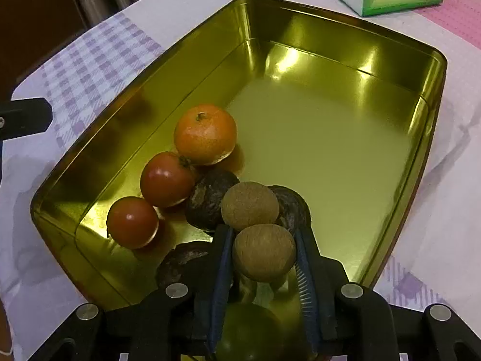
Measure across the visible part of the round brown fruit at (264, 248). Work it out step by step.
True size ≈ 2.3 cm
Edge pixels: (264, 223), (264, 282)
Apparent size = 282 - 223 = 59 px
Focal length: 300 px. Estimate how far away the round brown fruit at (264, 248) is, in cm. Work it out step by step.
Distance = focal length · true size / apparent size = 300 · 2.3 / 59 = 11.7 cm
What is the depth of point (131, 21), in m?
0.327
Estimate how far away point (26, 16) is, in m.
0.764
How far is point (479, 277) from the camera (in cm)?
13.2
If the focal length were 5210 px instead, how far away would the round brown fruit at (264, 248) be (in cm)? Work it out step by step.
Distance = focal length · true size / apparent size = 5210 · 2.3 / 59 = 203.1 cm
